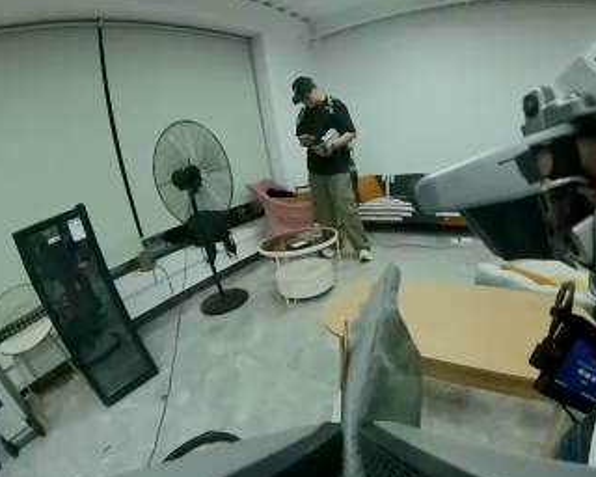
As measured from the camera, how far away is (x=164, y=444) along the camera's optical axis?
3.530 feet

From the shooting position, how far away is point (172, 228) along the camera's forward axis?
283.4 centimetres

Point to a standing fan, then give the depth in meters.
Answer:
(192, 170), 2.162 meters

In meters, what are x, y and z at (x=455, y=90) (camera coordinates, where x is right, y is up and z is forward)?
(1.855, 1.917, 3.014)

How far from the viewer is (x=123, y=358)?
58.41 inches

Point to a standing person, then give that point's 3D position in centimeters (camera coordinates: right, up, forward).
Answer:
[332, 159], at (30.4, 73.8, 258.3)

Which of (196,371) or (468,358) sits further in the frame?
(196,371)

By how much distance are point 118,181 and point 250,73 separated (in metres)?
2.137

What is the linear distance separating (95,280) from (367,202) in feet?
10.514

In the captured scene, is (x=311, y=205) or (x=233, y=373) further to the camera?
(x=311, y=205)

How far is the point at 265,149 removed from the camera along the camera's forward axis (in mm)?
3770

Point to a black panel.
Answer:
[86, 306]

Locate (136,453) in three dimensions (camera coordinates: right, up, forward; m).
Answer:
(-0.812, -0.966, 1.035)

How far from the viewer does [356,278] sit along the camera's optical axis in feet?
7.808

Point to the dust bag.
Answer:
[371,373]

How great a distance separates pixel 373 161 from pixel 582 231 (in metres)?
4.122

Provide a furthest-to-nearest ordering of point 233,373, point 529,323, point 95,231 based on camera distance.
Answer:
1. point 95,231
2. point 233,373
3. point 529,323

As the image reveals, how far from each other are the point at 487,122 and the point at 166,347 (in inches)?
159.04

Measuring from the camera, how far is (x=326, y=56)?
12.970ft

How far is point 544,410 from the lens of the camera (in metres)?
0.748

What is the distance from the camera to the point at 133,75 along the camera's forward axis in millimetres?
2411
